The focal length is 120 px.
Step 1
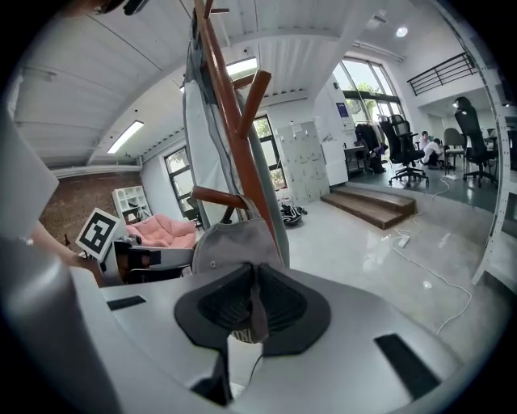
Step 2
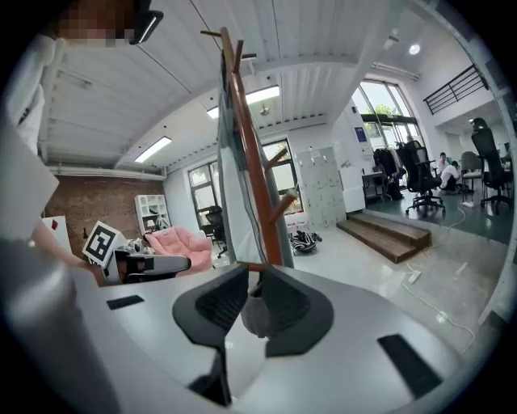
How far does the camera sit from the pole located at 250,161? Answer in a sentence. I'd say 0.25 meters.
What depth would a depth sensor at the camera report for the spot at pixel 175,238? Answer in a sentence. I'd estimate 1.57 meters.
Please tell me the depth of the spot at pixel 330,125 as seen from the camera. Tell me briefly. Looks like 2.72 meters.
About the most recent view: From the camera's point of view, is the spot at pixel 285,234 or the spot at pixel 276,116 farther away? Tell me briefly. The spot at pixel 276,116.
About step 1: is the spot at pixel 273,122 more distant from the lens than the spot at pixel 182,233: yes
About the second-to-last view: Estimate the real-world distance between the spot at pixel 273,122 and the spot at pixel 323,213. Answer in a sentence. They're about 2.57 meters apart.
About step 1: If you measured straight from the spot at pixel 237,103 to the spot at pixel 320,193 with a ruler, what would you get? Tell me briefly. About 3.02 meters.
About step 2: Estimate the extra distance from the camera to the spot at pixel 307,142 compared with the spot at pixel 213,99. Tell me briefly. 1.27 meters, approximately.
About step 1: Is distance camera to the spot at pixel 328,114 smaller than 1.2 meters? no
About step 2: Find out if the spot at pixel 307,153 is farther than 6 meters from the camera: no
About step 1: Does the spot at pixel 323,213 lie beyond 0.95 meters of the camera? yes
